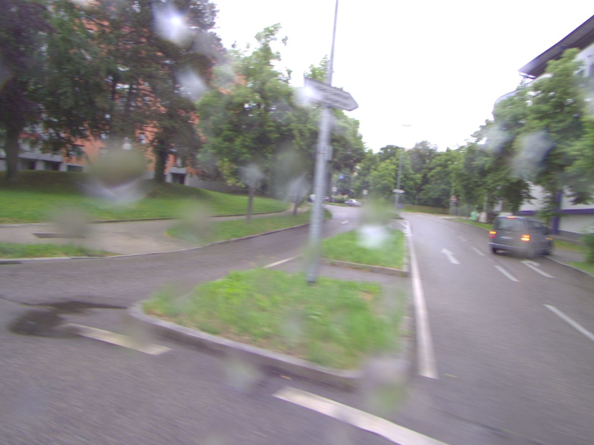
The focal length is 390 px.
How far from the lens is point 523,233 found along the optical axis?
657 inches

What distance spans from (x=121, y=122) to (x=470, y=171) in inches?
1280

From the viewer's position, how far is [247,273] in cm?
799

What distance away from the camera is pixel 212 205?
31086 mm

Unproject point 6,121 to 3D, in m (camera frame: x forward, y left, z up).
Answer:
(24.70, 17.55, 5.90)

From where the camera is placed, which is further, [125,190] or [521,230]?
[125,190]

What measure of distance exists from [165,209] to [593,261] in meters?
21.9

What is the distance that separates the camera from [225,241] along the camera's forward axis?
50.5ft

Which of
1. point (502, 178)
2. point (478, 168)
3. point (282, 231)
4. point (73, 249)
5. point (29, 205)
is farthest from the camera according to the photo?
point (478, 168)

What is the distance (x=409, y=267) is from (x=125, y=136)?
823 inches

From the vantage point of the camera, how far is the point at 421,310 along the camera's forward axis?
6.74 m

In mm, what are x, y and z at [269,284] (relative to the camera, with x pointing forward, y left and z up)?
(6374, 444, -975)

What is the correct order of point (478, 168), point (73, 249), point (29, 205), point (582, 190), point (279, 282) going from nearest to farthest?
1. point (279, 282)
2. point (73, 249)
3. point (29, 205)
4. point (582, 190)
5. point (478, 168)

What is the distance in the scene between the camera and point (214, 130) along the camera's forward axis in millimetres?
19228

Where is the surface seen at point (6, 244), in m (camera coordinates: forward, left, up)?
(9.34, 6.68, -0.49)

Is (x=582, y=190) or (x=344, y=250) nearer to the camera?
(x=344, y=250)

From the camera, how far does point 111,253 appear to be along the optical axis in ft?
36.1

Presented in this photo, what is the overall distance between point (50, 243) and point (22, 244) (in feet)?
1.99

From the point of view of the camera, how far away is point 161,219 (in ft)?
64.2

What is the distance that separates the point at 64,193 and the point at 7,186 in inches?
147

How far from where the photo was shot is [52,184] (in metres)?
28.4

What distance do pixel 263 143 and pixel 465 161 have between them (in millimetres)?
27968
